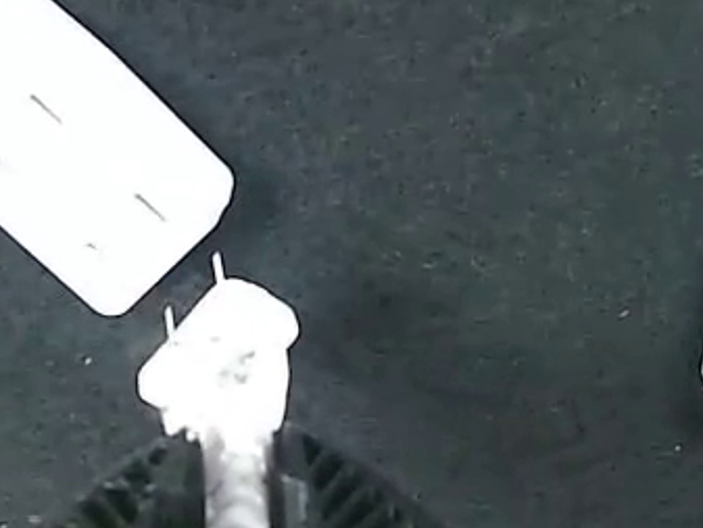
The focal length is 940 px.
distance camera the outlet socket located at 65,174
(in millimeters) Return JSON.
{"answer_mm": 146}

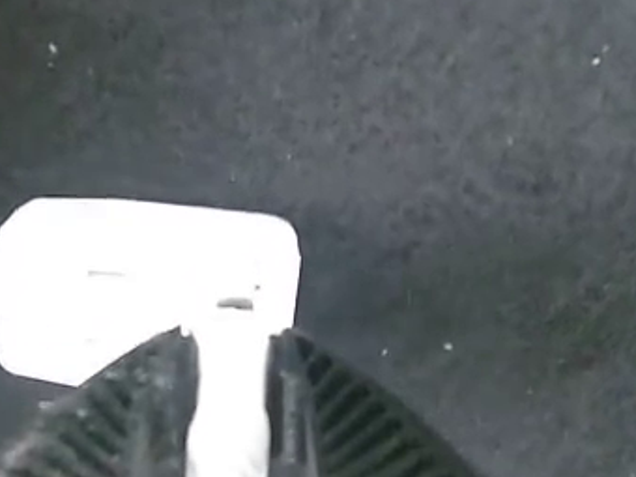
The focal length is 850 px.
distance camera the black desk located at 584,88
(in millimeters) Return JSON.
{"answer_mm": 132}

